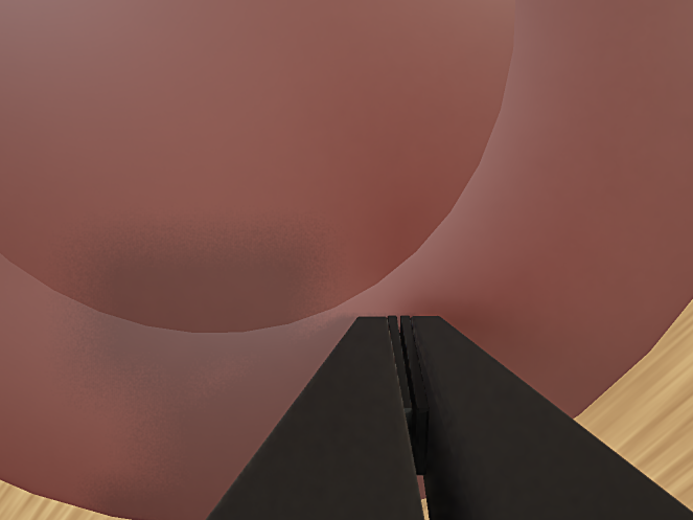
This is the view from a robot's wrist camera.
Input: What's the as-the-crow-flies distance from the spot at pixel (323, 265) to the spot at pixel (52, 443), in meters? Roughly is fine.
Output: ~0.09 meters
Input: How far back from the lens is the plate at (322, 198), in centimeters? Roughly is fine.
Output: Looks like 14 centimeters.
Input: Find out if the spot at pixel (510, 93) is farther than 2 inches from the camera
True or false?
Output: True
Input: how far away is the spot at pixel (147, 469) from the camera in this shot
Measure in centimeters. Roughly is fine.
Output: About 16 centimeters.
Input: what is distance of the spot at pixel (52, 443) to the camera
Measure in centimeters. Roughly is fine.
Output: About 16 centimeters.
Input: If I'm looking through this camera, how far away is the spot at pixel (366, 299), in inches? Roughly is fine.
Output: About 6 inches.
